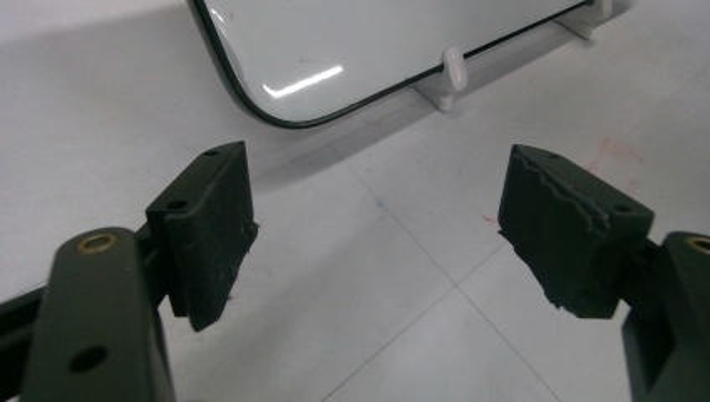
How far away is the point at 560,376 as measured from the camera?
14.2cm

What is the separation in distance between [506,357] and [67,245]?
146 millimetres

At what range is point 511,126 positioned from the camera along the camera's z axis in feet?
0.71

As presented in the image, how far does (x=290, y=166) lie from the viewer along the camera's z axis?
0.578ft

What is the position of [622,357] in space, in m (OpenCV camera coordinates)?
(0.111, 0.065, 0.150)

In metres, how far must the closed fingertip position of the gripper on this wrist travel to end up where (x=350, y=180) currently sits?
0.07

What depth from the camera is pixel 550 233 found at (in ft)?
0.29

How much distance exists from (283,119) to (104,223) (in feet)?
0.28

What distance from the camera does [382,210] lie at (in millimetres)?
171

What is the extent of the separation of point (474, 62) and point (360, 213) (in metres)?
0.15

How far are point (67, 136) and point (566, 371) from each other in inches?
9.40

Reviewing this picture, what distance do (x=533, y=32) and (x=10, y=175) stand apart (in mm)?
331

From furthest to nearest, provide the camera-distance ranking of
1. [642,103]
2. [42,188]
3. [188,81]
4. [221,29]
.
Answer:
1. [642,103]
2. [188,81]
3. [42,188]
4. [221,29]

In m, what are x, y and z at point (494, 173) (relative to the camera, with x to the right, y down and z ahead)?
(0.075, -0.015, 0.195)

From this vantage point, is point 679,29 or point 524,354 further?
point 679,29

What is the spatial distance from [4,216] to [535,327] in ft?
0.72

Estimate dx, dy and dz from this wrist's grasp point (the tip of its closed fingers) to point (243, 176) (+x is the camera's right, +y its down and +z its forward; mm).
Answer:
(-35, -2, -8)

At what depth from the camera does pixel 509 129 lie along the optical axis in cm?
21.5

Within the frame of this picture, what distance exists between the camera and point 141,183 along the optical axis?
6.28 inches

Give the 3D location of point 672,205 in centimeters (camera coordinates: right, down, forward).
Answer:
(17.9, 0.2, 20.4)

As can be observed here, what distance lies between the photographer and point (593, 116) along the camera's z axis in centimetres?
23.6

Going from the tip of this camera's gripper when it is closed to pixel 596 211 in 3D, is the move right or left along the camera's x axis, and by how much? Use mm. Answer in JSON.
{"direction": "right", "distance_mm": 45}

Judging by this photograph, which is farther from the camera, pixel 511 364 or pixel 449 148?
pixel 449 148

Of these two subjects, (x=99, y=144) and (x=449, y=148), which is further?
(x=449, y=148)

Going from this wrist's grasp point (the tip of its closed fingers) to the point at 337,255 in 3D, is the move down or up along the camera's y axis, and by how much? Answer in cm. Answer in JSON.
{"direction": "down", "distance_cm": 2.8}

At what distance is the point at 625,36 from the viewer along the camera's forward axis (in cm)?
30.0

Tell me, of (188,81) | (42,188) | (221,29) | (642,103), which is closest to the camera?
(221,29)
